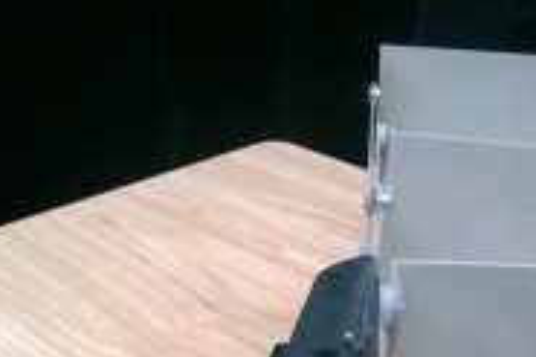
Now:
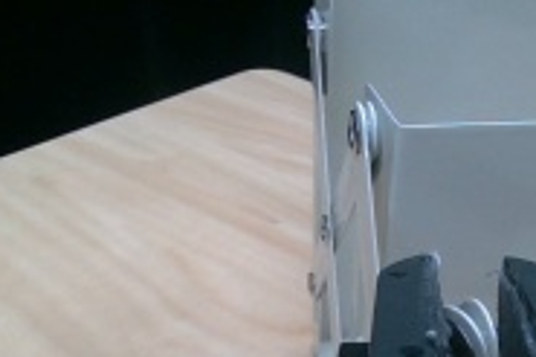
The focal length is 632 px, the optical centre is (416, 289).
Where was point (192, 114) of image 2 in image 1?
[219, 174]
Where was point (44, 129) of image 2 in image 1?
[79, 197]
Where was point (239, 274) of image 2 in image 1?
[253, 283]
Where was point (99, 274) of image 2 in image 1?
[151, 281]
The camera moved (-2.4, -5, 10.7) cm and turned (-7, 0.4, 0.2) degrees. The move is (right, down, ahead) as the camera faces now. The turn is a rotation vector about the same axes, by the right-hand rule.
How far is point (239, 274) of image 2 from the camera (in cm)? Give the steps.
Same point in image 1: (253, 283)
Lens distortion: small
Without the rotation = (253, 283) rotated by (7, -0.4, -0.2) degrees = (247, 206)
Parallax in y = 206 - 274 = -68 px
Pixels from centre = 206 - 289 = -83 px
Depth = (focal length × move down - pixels from centre × move ahead) / parallax = (632 × (-5) - (-83) × 10.7) / (-68) = (-3160 - (-888.1)) / (-68) = -2271.9 / (-68) = 33.4 cm
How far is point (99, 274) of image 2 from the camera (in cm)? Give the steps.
Same point in image 1: (151, 281)
Lens distortion: small
Without the rotation = (151, 281) rotated by (7, -0.4, -0.2) degrees = (143, 204)
Parallax in y = 204 - 274 = -70 px
Pixels from centre = 204 - 289 = -85 px
Depth = (focal length × move down - pixels from centre × move ahead) / parallax = (632 × (-5) - (-85) × 10.7) / (-70) = (-3160 - (-909.5)) / (-70) = -2250.5 / (-70) = 32.1 cm
